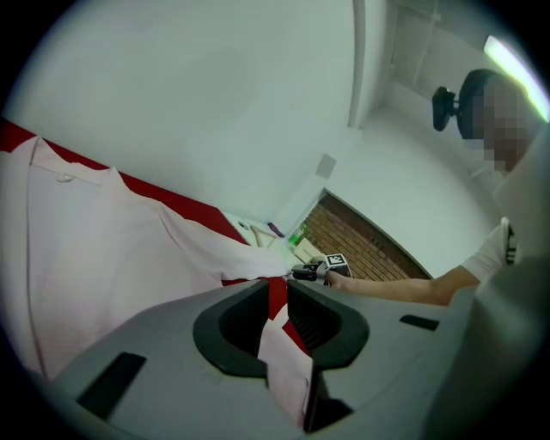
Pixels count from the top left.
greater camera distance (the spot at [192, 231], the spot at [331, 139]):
The spot at [331, 139].
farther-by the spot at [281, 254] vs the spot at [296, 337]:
16.9 in.
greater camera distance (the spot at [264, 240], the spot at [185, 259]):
The spot at [264, 240].
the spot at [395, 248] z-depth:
42.4 in.
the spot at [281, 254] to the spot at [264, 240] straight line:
4.6 in.
